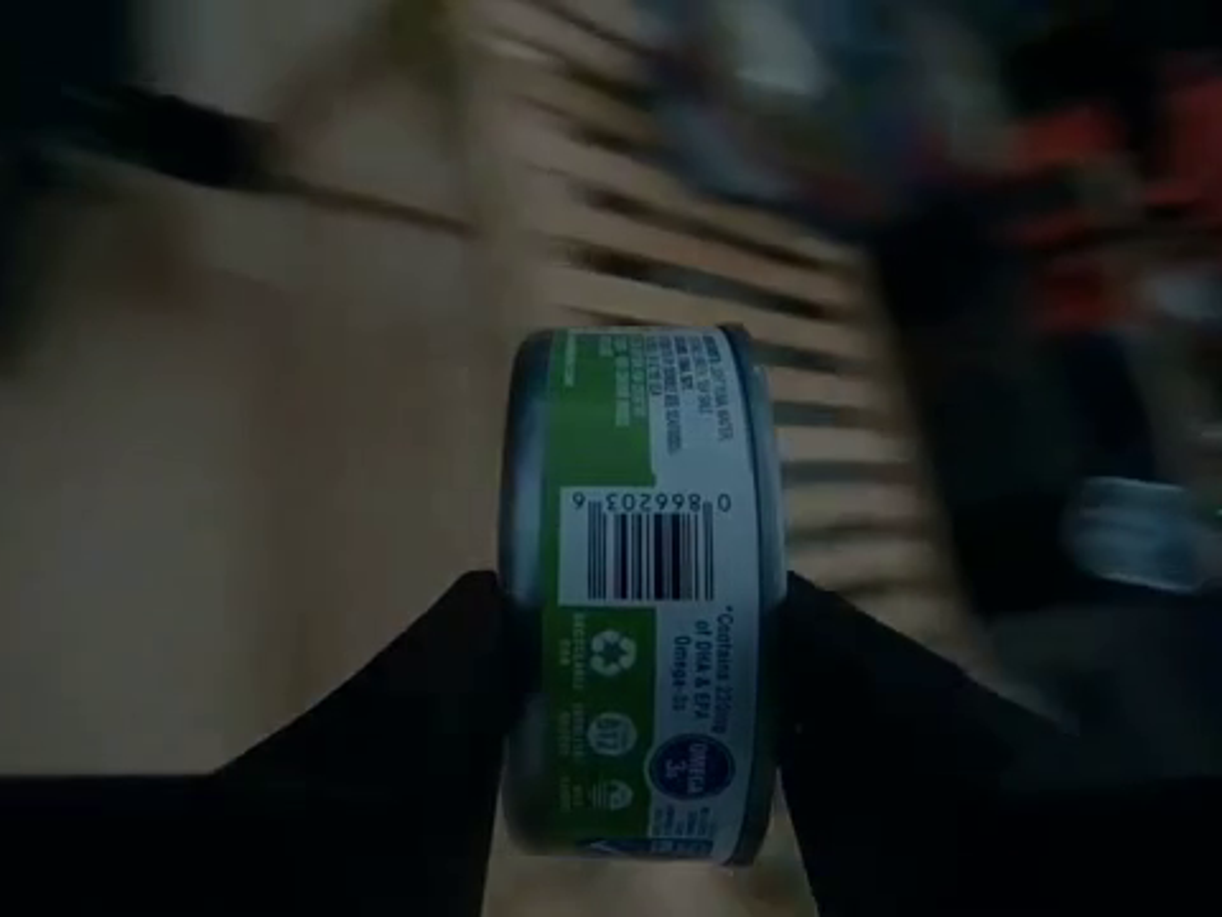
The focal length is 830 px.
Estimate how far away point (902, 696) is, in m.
0.071
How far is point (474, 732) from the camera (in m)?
0.080
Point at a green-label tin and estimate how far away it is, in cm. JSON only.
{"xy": [645, 599], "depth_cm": 10.3}
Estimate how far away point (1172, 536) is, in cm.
88.1
